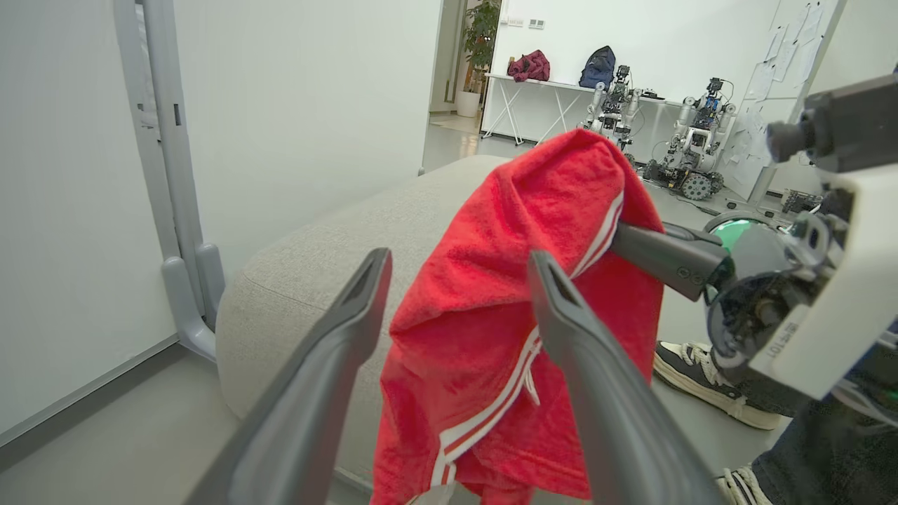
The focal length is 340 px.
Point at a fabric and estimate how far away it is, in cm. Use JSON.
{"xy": [597, 72], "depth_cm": 345.7}
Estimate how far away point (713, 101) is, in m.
2.806
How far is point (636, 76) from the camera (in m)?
3.315
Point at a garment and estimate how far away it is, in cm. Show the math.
Pixel: (531, 67)
Endpoints: (508, 66), (549, 65)
Apparent size = √((549 − 508)² + (66 − 65)²) = 41 px
Real size ≈ 42.8 cm
Distance = focal length × real size ÷ apparent size = 340 × 42.8 ÷ 41 = 354.9 cm
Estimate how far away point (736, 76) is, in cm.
291.2
